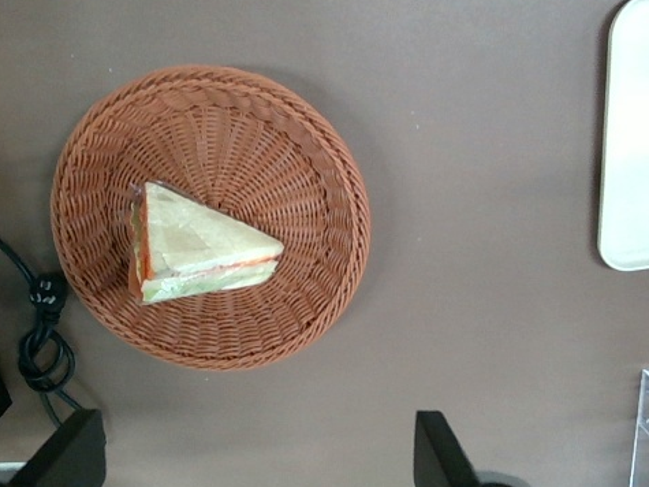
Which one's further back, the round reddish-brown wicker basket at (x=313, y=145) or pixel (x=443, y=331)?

pixel (x=443, y=331)

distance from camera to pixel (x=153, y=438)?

approximately 62.5 cm

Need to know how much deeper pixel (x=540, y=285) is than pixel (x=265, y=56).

approximately 8.9 cm

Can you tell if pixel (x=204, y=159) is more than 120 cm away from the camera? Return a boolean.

false

